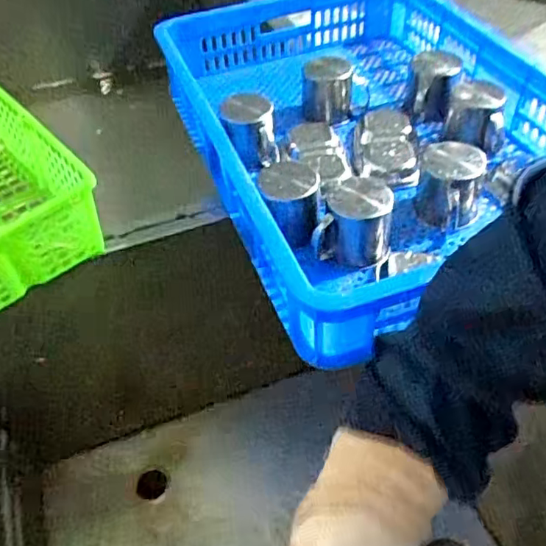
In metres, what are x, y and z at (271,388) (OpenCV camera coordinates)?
(-0.002, 0.192, 0.938)

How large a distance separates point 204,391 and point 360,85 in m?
0.521

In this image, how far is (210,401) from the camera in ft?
3.009

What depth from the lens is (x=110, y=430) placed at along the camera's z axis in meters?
0.868

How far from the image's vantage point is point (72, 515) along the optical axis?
806 mm

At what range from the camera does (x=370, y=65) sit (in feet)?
2.921

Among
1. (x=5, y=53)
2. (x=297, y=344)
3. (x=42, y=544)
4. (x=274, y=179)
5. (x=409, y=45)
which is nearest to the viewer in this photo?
(x=297, y=344)

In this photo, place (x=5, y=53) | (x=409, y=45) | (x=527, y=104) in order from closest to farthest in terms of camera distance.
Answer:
1. (x=527, y=104)
2. (x=409, y=45)
3. (x=5, y=53)

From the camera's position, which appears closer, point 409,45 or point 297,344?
point 297,344

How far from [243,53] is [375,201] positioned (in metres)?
0.422

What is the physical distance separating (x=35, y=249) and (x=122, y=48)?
3.675ft

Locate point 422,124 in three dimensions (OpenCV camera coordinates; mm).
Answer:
(197, -195, 741)

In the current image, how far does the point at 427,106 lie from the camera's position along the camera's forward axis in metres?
0.736

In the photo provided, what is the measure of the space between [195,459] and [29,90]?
1.141 metres

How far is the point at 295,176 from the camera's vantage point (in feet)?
2.002

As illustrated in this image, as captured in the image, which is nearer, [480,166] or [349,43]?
[480,166]

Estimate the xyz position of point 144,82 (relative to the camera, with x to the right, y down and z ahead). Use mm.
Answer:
(-333, -493, 1462)

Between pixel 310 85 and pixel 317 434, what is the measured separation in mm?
537

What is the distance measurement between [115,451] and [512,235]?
0.724 meters

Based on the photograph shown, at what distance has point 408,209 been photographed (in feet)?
2.124

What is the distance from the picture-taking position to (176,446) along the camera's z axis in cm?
88.6

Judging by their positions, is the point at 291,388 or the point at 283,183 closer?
the point at 283,183

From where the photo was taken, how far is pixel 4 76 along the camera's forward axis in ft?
4.930
